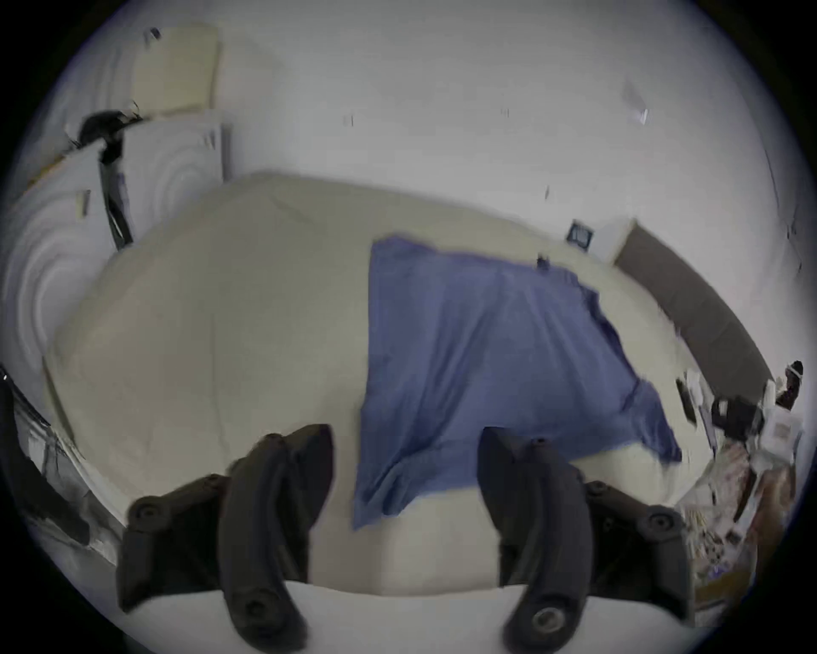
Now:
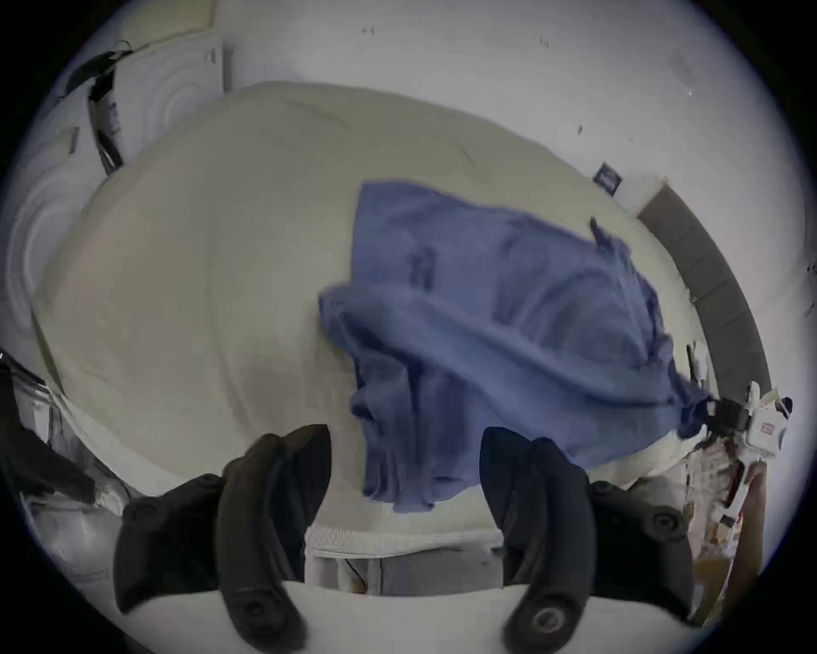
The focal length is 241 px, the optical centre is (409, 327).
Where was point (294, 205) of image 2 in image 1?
[284, 324]
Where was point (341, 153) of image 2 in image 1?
[324, 267]
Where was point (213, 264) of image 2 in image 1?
[219, 375]
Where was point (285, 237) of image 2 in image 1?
[277, 356]
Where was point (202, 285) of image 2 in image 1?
[211, 392]
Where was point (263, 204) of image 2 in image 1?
[258, 321]
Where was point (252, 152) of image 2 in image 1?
[248, 262]
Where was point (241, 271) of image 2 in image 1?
[243, 384]
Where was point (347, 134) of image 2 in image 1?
[330, 245]
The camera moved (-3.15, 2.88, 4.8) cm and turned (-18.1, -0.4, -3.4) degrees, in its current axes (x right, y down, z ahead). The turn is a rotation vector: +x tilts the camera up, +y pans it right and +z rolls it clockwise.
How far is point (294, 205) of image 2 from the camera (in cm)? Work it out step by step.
Same point in image 1: (284, 324)
Lens distortion: too large to triangulate
Depth by eye ~ 21.2 cm
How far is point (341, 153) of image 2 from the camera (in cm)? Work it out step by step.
Same point in image 1: (324, 267)
Lens distortion: too large to triangulate
Depth by eye ~ 27.3 cm
